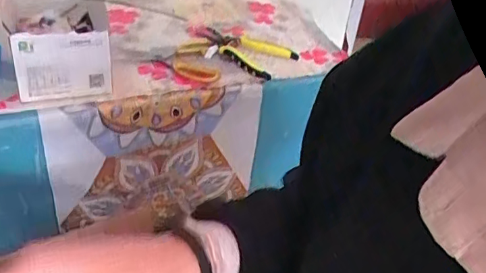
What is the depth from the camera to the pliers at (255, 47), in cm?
84.8
